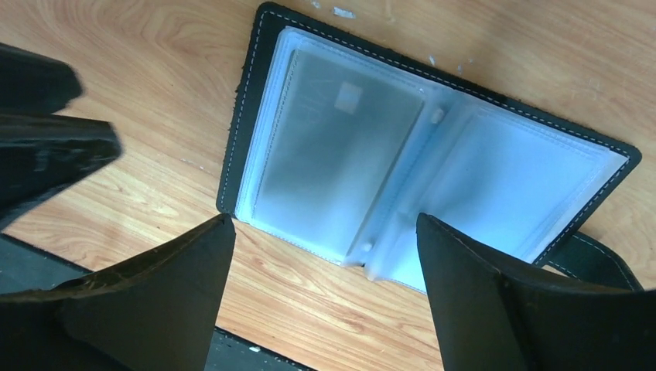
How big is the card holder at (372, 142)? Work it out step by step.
Physical span ≈ 15.5 cm
Opposite edges: (236, 106), (565, 238)
Span in pixels = √((565 - 236)² + (238 - 106)²) = 354 px
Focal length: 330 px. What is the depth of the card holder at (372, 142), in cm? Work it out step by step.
Depth = focal length × physical span / span in pixels = 330 × 15.5 / 354 = 14.4 cm
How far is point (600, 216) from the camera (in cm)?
14.3
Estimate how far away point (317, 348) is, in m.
0.22
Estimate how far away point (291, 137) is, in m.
0.15
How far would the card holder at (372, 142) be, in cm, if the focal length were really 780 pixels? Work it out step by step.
Depth = focal length × physical span / span in pixels = 780 × 15.5 / 354 = 34.2 cm
